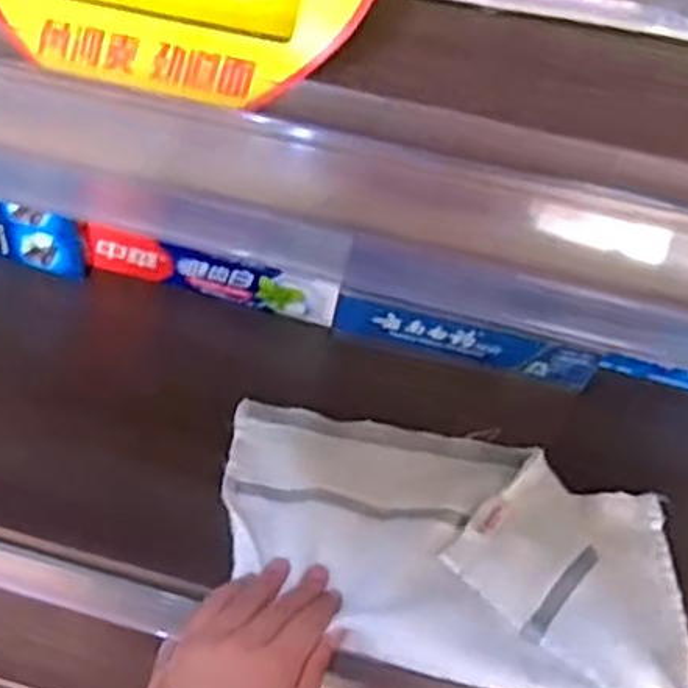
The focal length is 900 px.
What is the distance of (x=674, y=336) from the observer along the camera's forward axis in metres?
0.32

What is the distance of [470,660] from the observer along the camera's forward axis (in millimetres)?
531

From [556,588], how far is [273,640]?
0.18 m

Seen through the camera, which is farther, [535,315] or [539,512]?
[539,512]

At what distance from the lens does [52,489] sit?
0.75 metres

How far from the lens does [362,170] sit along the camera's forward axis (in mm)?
282

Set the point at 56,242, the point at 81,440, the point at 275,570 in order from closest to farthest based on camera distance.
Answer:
the point at 275,570 < the point at 56,242 < the point at 81,440

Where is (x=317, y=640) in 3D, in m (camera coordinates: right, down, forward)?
(-0.015, 0.171, 0.504)

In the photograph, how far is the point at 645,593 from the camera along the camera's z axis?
0.56m

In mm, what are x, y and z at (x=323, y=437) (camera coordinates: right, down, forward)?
(-15, 65, 617)

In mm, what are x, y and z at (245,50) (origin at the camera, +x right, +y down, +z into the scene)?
(-28, -78, 252)

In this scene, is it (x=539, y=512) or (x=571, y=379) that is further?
(x=571, y=379)

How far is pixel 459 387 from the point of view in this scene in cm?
71.9

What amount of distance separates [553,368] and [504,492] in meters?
0.11

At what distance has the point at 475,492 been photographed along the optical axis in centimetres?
60.2

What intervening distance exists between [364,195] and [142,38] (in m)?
0.08

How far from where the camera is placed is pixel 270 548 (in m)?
0.56

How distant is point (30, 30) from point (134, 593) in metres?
0.53

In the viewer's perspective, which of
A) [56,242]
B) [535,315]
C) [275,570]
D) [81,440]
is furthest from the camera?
[81,440]

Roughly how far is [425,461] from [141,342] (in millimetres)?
293

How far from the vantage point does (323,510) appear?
584 mm

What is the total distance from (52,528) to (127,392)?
0.14 m
